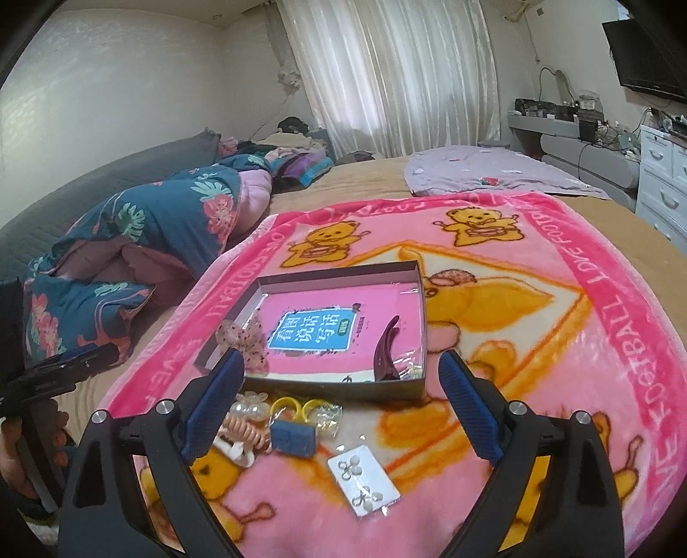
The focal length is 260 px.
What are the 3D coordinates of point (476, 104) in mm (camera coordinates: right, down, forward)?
(1397, -1832, 1994)

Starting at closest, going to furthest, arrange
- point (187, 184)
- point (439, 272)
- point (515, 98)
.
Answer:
point (439, 272) → point (187, 184) → point (515, 98)

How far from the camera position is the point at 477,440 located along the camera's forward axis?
0.07 metres

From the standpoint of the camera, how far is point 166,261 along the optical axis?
1.912ft

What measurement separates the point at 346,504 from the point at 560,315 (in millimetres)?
351

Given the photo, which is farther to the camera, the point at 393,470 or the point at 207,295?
the point at 207,295

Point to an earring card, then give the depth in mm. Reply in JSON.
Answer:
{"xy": [365, 479], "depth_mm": 178}

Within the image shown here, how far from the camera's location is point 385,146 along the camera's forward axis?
246.7 centimetres

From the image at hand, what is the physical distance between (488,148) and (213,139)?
2.10 meters

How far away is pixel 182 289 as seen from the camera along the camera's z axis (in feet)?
2.12

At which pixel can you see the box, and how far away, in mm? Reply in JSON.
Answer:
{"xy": [309, 389], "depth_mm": 263}

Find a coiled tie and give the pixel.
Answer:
(249, 434)

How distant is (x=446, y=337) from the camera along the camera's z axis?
315 mm

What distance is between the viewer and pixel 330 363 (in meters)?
0.32

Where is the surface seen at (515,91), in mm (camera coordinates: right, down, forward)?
(1893, -2065, 1795)

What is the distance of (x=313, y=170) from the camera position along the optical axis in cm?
140.2

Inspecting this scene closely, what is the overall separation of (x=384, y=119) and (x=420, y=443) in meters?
2.79

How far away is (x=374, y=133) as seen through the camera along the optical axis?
241.7cm

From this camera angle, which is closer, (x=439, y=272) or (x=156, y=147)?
(x=439, y=272)

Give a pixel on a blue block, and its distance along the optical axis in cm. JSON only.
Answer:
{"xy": [294, 438], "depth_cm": 21.3}

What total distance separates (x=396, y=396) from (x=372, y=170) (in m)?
1.29
